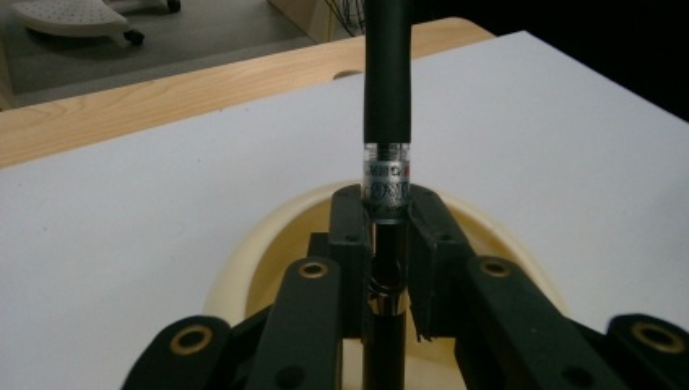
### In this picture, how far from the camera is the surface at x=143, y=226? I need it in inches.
8.1 in

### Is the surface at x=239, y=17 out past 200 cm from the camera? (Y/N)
N

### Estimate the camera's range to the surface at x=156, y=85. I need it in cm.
32.8 cm

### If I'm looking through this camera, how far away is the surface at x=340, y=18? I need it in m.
1.582 m

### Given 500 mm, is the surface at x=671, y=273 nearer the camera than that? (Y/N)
Y

